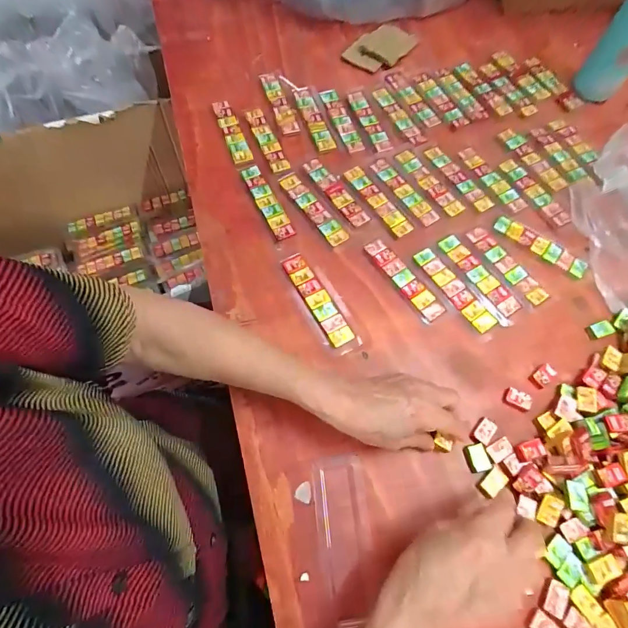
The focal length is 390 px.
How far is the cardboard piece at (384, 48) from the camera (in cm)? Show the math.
Endpoints: (341, 57), (417, 40)
True size ~ 12.3 cm
Apparent size = sqrt((417 - 341)**2 + (57 - 40)**2) = 78 px
Depth = focal length * true size / apparent size = 390 * 12.3 / 78 = 61.5 cm
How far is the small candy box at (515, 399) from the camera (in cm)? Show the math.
Endpoints: (504, 392), (532, 406)
True size ~ 3.2 cm
Apparent size = sqrt((532 - 504)**2 + (406 - 392)**2) = 31 px
Depth = focal length * true size / apparent size = 390 * 3.2 / 31 = 40.3 cm
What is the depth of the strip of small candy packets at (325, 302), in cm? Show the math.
Endpoints: (291, 255), (345, 346)
True size ~ 12.0 cm
Apparent size = sqrt((345 - 291)**2 + (346 - 255)**2) = 106 px
Depth = focal length * true size / apparent size = 390 * 12.0 / 106 = 44.2 cm
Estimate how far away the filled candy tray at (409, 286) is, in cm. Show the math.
Endpoints: (371, 242), (437, 318)
True size ~ 11.7 cm
Apparent size = sqrt((437 - 371)**2 + (318 - 242)**2) = 101 px
Depth = focal length * true size / apparent size = 390 * 11.7 / 101 = 45.2 cm
